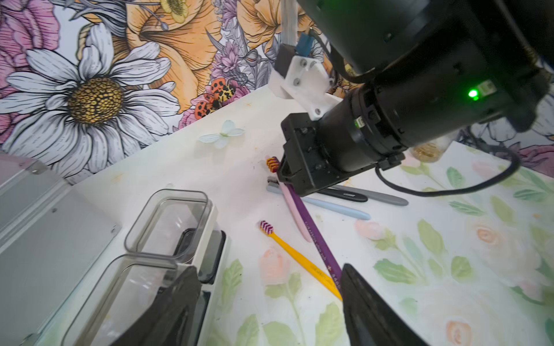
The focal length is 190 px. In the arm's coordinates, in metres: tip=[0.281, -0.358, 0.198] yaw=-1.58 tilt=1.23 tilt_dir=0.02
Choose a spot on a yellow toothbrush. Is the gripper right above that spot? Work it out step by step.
Yellow toothbrush: pixel (266, 227)
Where the gripper would land: (283, 329)
Error right in the picture ≈ -0.021 m
Error up in the picture ≈ 0.120 m
Picture right, in the arm's axes = (cos(yaw), sin(yaw)) = (cos(-1.58), sin(-1.58)) = (-0.009, -1.000)
Picture up, in the arm's axes = (-sin(yaw), cos(yaw)) = (1.000, -0.009)
Move = error right · picture right + error up · picture up = -0.021 · (-0.009, -1.000) + 0.120 · (1.000, -0.009) = (0.120, 0.020) m
Target = tip + move = (0.281, -0.358) + (0.120, 0.020) = (0.401, -0.338) m
Length of the move = √(0.120² + 0.020²) = 0.122 m
Lined up (within 0.02 m)? 0.122 ≥ 0.02, so no
